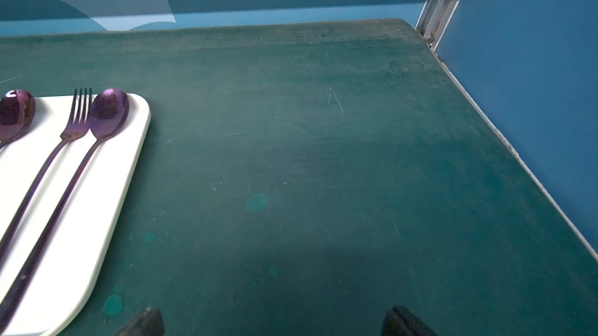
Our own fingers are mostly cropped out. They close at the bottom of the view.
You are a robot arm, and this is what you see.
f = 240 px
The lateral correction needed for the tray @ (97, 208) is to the left.
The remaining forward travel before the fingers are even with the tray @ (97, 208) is 0.118 meters.
